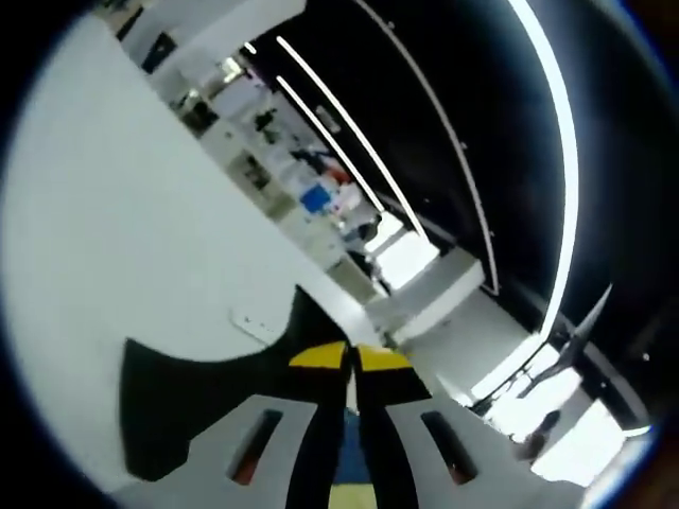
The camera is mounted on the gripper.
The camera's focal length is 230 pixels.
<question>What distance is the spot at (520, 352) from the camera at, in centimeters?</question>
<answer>323.5 centimeters</answer>
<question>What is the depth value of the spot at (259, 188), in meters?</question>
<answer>4.487 meters</answer>
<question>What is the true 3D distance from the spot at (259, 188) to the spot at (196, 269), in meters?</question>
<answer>4.713 meters</answer>
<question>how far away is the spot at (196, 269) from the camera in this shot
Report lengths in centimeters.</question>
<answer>29.6 centimeters</answer>
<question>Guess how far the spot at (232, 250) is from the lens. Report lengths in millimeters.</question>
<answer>445 millimeters</answer>
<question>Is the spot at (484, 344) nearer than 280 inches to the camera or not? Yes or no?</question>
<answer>yes</answer>
